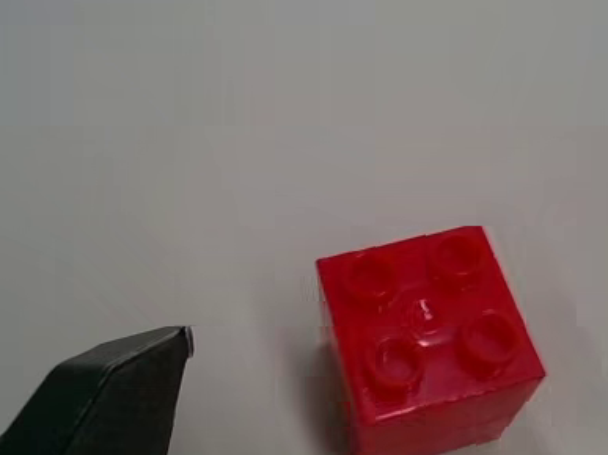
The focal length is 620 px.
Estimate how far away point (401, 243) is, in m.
0.110
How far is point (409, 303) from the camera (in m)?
0.106
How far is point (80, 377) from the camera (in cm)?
7.0
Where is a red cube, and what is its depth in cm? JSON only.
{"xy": [440, 367], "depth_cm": 10.0}
